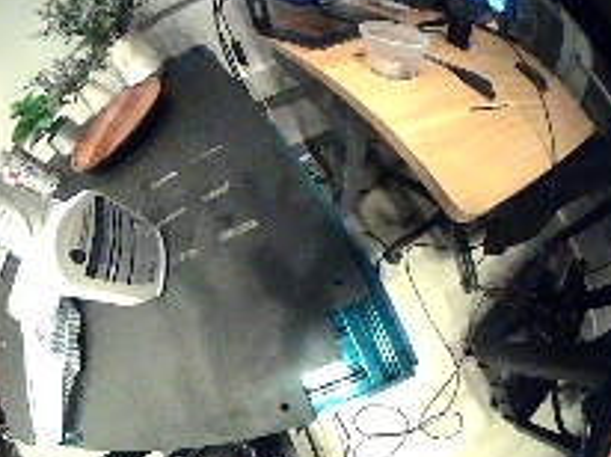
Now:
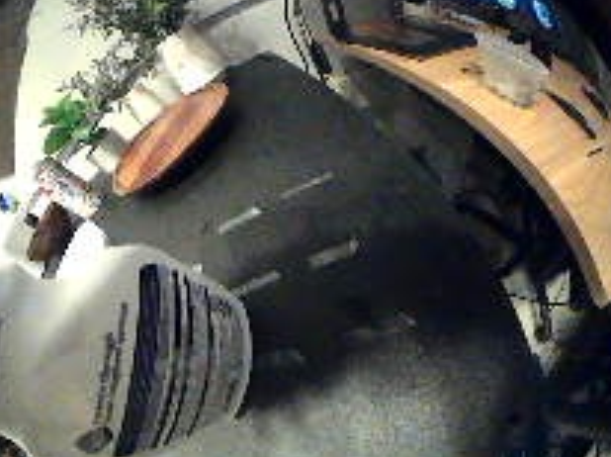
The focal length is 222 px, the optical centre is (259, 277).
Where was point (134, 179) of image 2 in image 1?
[90, 157]
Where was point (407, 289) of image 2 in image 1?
[255, 206]
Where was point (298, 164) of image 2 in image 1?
[203, 139]
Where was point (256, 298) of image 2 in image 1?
[171, 225]
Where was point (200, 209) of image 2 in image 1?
[139, 175]
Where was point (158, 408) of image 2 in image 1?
[108, 250]
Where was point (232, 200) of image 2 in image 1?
[160, 167]
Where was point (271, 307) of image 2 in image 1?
[180, 227]
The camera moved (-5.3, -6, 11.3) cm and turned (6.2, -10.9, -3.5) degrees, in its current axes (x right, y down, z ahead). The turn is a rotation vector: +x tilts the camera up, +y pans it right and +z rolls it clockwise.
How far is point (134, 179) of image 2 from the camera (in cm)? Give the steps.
Same point in image 1: (90, 157)
Lens distortion: too large to triangulate
Depth ≈ 30.3 cm
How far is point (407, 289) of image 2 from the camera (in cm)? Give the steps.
Same point in image 1: (255, 206)
Lens distortion: too large to triangulate
Depth ≈ 13.1 cm
